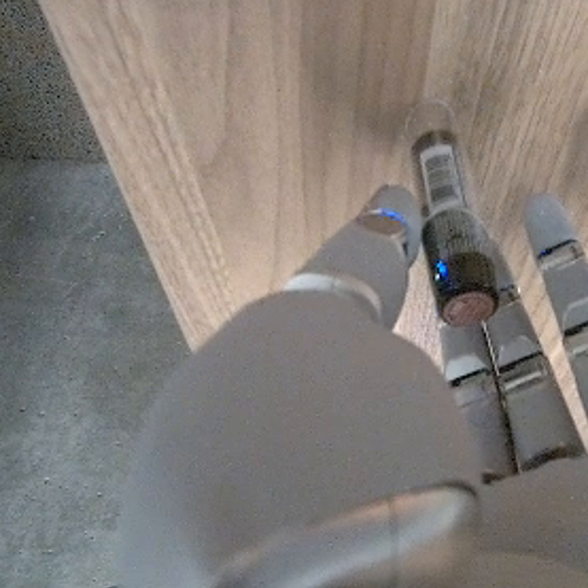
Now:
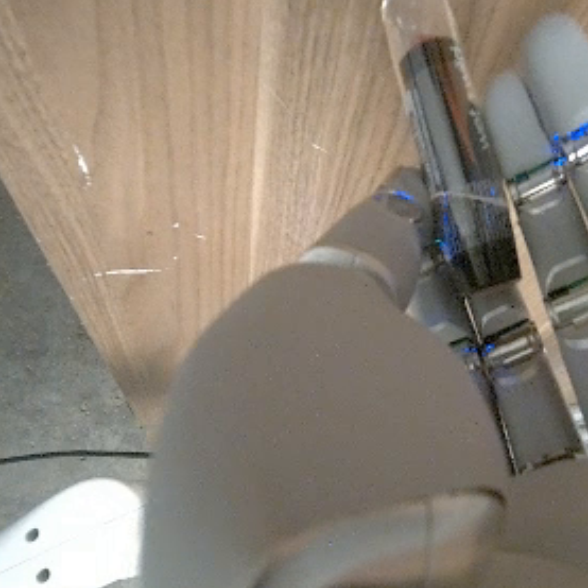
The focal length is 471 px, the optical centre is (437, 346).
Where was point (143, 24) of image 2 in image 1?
[311, 223]
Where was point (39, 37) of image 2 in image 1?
[232, 243]
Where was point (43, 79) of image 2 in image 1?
[231, 272]
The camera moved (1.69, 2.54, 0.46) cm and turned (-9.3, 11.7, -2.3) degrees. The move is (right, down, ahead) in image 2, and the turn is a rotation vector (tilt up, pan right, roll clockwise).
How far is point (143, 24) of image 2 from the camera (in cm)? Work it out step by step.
Same point in image 1: (311, 223)
Lens distortion: small, but non-square pixels can throw off triangulation
Depth by eye ~ 16.9 cm
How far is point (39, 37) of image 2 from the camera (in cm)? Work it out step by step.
Same point in image 1: (232, 243)
Lens distortion: small, but non-square pixels can throw off triangulation
Depth by eye ~ 16.7 cm
